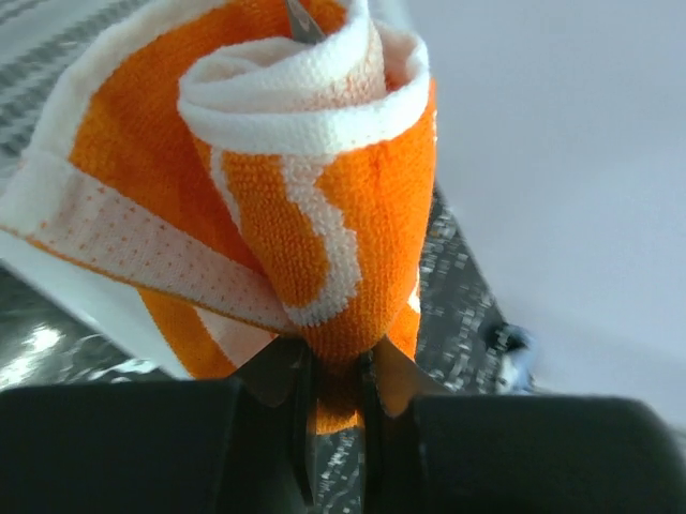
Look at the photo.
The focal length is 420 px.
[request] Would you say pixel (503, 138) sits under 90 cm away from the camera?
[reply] Yep.
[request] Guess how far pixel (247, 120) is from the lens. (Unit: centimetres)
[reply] 7.9 cm.
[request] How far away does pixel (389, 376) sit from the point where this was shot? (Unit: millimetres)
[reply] 84 mm.
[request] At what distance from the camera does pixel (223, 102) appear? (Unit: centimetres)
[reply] 8.2 cm.
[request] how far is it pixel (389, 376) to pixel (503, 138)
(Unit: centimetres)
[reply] 48.2 cm.
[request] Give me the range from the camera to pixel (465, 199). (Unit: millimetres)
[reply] 623 mm.
